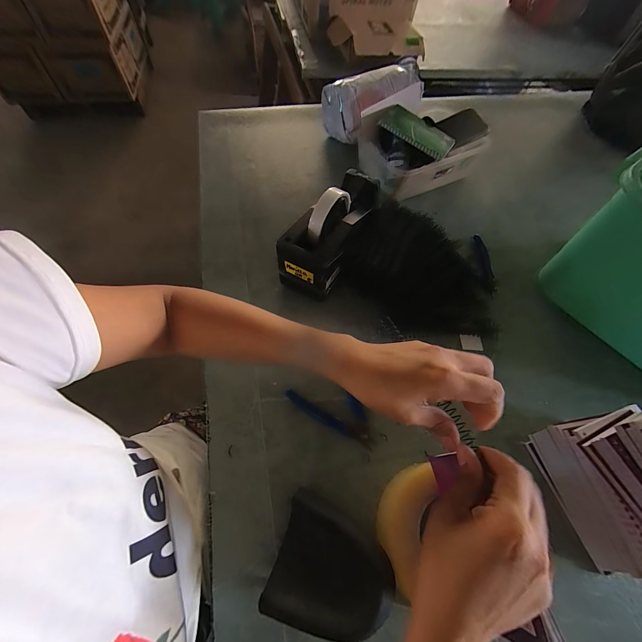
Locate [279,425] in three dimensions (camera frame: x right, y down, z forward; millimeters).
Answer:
(-50, 128, 359)

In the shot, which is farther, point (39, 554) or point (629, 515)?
point (629, 515)

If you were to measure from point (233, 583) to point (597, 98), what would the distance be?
1279mm

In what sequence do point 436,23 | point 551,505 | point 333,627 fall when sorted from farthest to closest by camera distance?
1. point 436,23
2. point 551,505
3. point 333,627

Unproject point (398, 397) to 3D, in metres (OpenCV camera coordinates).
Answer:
(0.057, 0.056, 0.217)

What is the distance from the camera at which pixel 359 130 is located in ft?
1.926

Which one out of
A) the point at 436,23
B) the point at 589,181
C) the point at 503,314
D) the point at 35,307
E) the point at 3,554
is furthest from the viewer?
the point at 436,23

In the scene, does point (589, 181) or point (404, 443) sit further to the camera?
point (589, 181)

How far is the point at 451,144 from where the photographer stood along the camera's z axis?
55.6 cm

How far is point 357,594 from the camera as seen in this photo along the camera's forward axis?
250 mm

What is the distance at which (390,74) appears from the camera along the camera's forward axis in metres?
0.630

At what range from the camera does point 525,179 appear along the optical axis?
668 millimetres

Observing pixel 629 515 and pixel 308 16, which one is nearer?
pixel 629 515

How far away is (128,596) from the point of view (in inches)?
7.08

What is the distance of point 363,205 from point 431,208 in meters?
0.183

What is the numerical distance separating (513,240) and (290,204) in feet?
1.386

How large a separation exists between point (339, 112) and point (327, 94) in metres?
0.054

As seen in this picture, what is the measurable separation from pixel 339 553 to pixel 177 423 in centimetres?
34.3

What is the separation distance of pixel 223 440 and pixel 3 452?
0.214m

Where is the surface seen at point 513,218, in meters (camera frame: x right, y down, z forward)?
(0.376, -0.201, 0.577)

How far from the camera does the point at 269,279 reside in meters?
0.460

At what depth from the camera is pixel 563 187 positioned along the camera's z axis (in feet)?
2.136

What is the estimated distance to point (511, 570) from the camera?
16.7 cm
